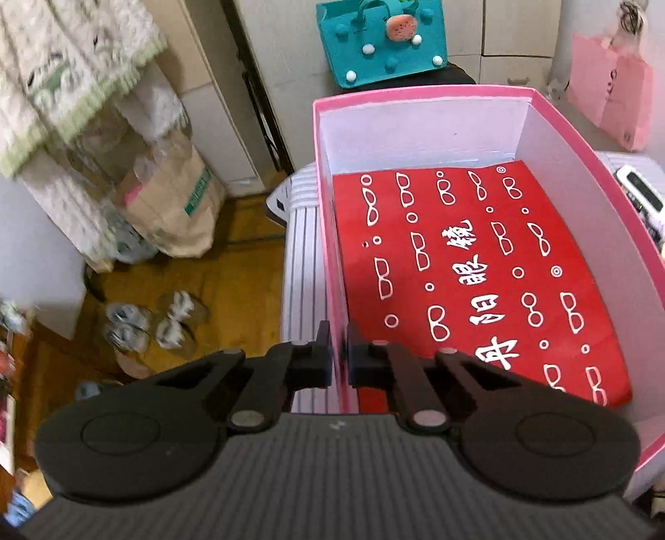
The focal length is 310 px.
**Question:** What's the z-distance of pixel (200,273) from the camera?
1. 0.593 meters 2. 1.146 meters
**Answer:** 2.

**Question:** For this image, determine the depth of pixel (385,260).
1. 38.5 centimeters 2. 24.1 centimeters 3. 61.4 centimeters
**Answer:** 2.

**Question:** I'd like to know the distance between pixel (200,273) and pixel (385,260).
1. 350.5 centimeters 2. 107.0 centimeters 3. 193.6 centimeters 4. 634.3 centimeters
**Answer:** 2.

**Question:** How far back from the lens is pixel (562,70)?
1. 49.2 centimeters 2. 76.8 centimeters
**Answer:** 2.

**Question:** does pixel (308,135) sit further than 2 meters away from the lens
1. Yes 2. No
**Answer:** 2.

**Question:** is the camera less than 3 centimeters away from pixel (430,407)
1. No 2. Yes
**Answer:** 1.

